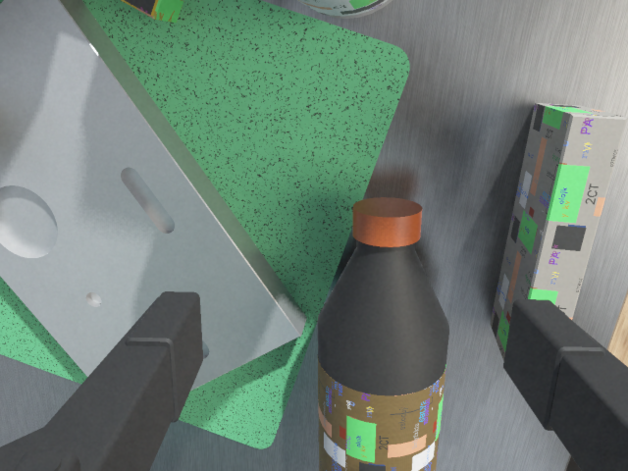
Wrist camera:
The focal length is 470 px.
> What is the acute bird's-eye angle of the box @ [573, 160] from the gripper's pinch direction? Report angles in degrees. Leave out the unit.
89
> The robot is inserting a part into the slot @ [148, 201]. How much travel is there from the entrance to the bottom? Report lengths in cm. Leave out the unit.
0.4
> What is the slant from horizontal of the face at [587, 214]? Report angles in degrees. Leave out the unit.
0
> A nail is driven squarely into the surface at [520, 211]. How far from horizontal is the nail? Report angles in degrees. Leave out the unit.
0
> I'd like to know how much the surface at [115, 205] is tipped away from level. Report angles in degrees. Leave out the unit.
0
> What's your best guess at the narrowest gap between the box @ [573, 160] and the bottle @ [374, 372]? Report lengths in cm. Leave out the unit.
2.6
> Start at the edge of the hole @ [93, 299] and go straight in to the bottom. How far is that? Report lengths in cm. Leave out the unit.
0.4
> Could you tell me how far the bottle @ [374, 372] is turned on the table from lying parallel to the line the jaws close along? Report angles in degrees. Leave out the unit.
88
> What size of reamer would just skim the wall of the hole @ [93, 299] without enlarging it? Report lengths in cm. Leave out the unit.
0.9
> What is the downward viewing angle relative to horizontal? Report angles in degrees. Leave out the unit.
68
